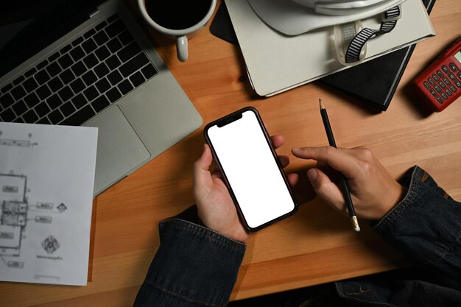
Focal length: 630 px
(1) distance from camera to the black phone frame @ (274, 153)? (in centimetres)
Solution: 78.7
(2) Along the viewing direction, how far away is the black pencil @ (341, 175)? (in centimetres)
Solution: 76.9
(3) Estimate how far from the lens point (265, 84) is. (in centimetres)
Solution: 79.5
